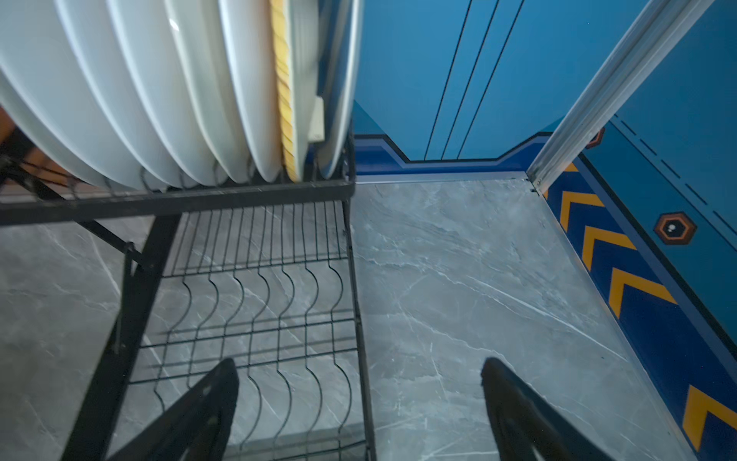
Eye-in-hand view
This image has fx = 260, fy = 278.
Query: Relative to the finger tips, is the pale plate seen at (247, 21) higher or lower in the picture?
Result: higher
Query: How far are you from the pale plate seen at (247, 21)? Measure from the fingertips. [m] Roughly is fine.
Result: approx. 0.15 metres
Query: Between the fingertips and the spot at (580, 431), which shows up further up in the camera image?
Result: the fingertips
